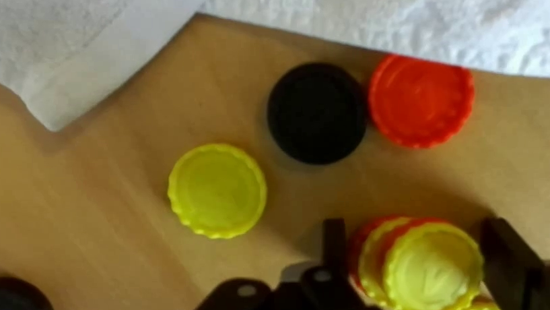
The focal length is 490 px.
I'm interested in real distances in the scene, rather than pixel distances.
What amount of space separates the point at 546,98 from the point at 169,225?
13.0 cm

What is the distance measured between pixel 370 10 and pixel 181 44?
5.8 cm

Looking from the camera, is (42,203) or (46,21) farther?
(42,203)

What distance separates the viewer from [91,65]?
15.2 cm

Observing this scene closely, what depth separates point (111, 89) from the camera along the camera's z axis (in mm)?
154

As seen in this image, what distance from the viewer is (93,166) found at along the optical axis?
0.17 m

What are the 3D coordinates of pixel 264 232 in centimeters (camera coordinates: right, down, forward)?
(-0.3, 2.7, 17.0)

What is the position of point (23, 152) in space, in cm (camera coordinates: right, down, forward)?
(-8.2, 0.0, 17.3)

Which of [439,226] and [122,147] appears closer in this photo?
[439,226]

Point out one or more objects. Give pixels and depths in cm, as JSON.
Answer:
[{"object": "table", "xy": [108, 218], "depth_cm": 17.5}, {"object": "red disc", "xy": [422, 101], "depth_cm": 14.8}, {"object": "white cloth", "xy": [404, 3], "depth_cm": 13.3}, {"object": "black disc", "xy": [318, 114], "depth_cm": 15.2}, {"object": "stacked discs", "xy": [431, 272], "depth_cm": 14.4}]

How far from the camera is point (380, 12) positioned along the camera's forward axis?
0.447 ft

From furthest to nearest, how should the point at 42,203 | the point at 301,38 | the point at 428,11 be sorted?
the point at 42,203 → the point at 301,38 → the point at 428,11

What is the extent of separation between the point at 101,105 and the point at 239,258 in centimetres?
6.7

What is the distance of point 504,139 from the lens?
0.497 feet

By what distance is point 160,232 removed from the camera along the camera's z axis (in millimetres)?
174

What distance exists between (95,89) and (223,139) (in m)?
0.04

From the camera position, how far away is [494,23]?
12.5 centimetres

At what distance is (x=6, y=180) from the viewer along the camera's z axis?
176mm
